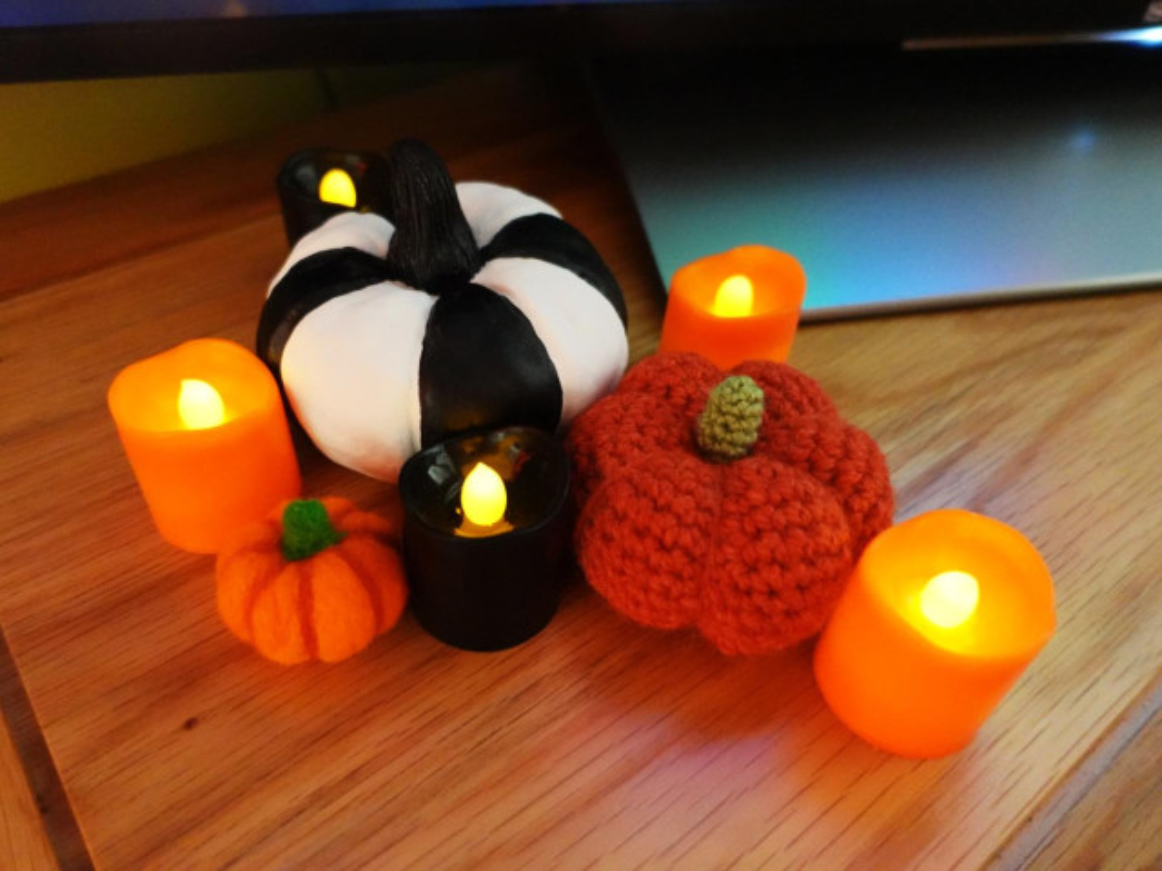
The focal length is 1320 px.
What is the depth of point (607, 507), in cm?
28.4
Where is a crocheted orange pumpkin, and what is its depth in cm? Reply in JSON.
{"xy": [725, 499], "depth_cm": 27.8}
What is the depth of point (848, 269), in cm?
38.8
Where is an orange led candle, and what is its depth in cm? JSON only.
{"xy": [934, 632], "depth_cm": 26.7}
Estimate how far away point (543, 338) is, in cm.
30.7
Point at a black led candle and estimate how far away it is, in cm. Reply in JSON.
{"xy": [494, 556], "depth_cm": 27.6}
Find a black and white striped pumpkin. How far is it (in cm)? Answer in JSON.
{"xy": [440, 318], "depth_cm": 30.0}
